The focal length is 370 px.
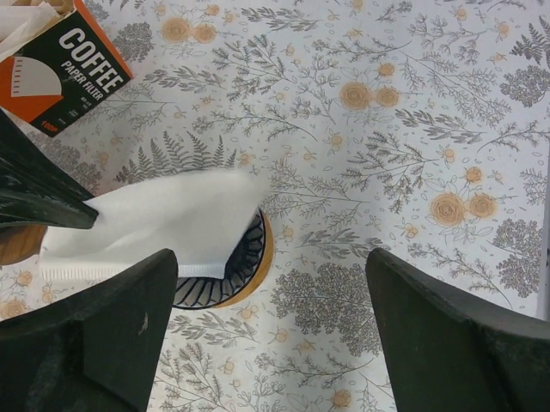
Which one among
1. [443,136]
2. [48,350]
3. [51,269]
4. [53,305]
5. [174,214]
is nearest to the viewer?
[48,350]

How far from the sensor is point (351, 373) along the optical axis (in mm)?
410

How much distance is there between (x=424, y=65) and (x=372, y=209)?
0.207 metres

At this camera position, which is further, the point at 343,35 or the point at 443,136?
the point at 343,35

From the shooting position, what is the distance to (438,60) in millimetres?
487

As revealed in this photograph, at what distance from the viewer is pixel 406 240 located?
43.9cm

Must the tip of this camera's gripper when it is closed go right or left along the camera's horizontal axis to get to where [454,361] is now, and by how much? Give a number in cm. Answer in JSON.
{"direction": "right", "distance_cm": 3.9}

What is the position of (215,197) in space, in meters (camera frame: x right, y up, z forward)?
(-0.029, 0.004, 0.180)

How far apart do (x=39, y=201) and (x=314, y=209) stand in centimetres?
32.6

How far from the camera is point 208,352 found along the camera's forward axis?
42.1 cm

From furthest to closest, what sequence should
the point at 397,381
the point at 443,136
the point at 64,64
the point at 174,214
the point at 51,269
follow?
the point at 443,136
the point at 64,64
the point at 51,269
the point at 174,214
the point at 397,381

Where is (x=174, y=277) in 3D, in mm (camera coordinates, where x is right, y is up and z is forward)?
(-39, -28, 144)

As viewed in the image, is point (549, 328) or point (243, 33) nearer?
point (549, 328)

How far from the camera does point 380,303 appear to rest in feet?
0.431

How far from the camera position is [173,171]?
18.48 inches

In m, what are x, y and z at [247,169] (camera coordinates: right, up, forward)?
(-0.035, 0.045, 0.466)

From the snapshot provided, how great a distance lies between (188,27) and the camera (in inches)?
20.23

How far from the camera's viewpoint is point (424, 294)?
93 millimetres

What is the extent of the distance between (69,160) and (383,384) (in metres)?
0.470

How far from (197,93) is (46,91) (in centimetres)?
17.4

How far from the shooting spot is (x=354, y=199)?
1.483 ft

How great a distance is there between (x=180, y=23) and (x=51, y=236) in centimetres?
41.2

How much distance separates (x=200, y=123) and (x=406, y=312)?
0.423 m

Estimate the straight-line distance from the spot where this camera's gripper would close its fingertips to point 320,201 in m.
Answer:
0.310

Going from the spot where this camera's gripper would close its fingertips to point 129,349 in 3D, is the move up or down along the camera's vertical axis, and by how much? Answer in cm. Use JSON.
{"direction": "down", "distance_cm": 1.9}

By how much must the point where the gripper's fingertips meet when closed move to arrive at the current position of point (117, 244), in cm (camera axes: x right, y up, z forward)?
(-8.4, -0.1, 5.1)

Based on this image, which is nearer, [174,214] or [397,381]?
[397,381]
